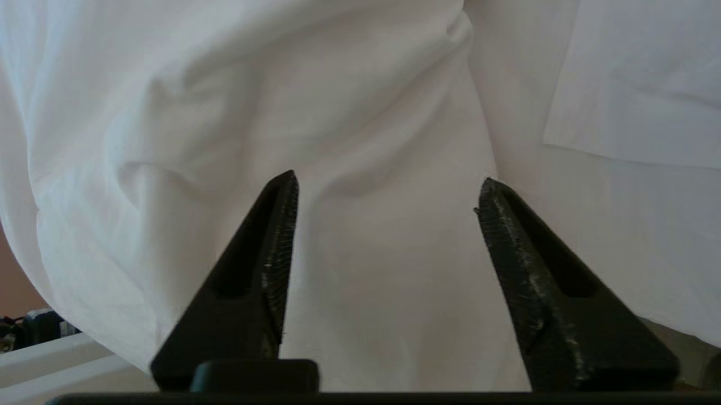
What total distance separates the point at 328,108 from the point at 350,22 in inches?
1.44

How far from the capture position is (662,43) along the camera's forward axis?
145 millimetres

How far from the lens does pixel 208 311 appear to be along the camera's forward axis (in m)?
0.071

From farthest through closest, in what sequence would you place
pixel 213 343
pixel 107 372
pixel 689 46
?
1. pixel 107 372
2. pixel 689 46
3. pixel 213 343

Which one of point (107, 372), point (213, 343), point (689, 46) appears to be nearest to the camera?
point (213, 343)

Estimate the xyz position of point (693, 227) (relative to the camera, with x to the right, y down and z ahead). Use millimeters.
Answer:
(144, 10, 156)

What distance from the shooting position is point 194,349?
0.064m

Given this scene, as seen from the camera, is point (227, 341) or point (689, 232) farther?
point (689, 232)

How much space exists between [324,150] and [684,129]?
147 mm

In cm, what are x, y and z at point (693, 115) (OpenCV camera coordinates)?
(13.3, -3.6, 14.4)

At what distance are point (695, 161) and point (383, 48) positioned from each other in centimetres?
13.6

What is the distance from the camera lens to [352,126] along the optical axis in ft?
0.477

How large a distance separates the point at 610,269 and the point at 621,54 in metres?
0.103

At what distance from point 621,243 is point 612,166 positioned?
0.039 metres

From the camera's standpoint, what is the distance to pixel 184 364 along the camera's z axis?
0.061 meters

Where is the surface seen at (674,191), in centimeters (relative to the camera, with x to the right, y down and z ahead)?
(13.5, -0.6, 15.6)

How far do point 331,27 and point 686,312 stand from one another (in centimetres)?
21.0

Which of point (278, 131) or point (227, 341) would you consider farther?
point (278, 131)

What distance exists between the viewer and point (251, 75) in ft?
0.475

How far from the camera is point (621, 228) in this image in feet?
0.570

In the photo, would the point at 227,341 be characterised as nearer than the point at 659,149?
Yes

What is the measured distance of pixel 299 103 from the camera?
146 mm

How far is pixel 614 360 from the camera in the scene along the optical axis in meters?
0.063
